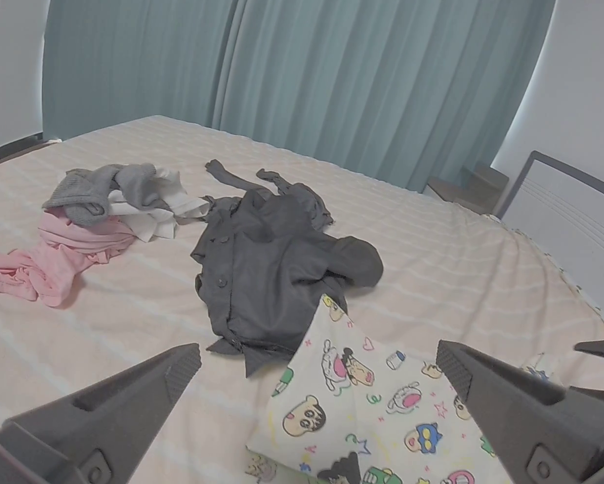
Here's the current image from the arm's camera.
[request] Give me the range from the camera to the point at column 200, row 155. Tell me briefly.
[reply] About 0.811 m.
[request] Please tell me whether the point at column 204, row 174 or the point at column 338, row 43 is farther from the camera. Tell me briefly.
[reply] That's the point at column 338, row 43.
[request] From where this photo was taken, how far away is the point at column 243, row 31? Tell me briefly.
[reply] About 1.042 m from the camera.
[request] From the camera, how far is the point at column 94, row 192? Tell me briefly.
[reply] Somewhere near 0.315 m.
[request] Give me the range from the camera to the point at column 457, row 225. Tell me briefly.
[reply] Close to 0.866 m.
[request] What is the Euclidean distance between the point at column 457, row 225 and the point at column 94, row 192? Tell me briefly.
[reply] My estimate is 1.066 m.
